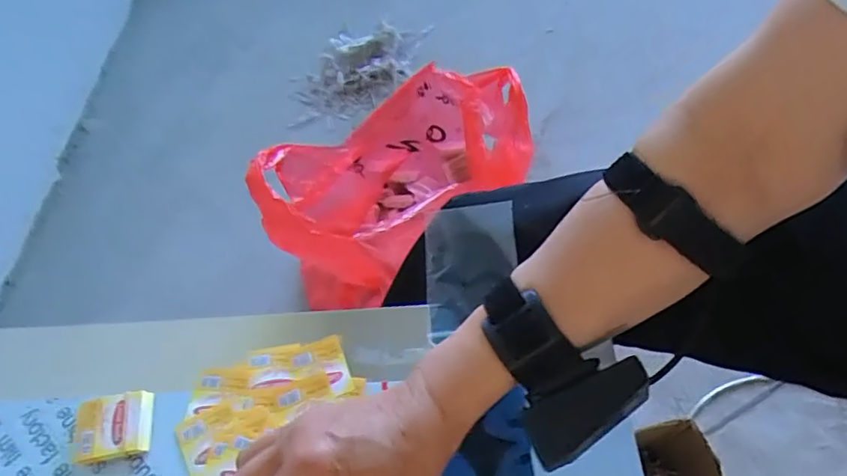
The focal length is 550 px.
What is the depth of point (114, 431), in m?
0.361
